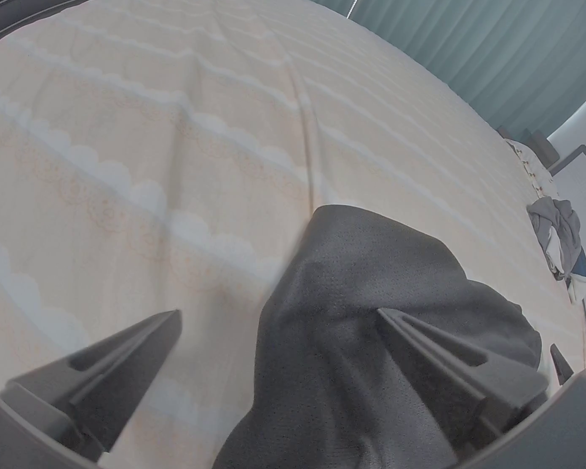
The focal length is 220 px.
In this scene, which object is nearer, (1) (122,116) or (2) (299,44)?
(1) (122,116)

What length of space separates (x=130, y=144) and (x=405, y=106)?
1.319ft

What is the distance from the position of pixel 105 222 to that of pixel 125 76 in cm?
13.8

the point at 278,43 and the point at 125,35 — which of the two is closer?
the point at 125,35

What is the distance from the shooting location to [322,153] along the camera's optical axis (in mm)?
170

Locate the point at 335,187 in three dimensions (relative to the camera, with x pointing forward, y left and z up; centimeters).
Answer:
(16.0, -3.2, 3.5)

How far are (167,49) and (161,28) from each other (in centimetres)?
7.4

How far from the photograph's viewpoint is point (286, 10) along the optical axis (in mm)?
407

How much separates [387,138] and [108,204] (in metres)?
0.270

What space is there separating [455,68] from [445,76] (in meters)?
0.089

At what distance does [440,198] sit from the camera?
0.224 m

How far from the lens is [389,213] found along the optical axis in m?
0.174

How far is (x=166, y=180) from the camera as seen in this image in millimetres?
109

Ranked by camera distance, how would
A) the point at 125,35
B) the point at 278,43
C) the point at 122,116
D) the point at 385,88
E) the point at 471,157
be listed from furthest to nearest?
the point at 471,157
the point at 385,88
the point at 278,43
the point at 125,35
the point at 122,116

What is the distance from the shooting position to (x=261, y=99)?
0.561 ft

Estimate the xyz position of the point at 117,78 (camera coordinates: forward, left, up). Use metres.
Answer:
(0.119, 0.145, 0.126)

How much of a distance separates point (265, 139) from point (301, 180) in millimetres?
43

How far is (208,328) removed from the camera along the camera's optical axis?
0.092m

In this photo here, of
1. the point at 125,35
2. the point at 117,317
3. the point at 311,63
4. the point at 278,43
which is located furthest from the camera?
the point at 311,63

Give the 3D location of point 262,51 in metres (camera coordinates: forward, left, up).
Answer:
(0.215, 0.035, 0.227)

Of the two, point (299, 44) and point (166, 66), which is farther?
point (299, 44)

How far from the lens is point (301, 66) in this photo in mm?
237

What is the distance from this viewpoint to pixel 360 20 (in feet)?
3.056
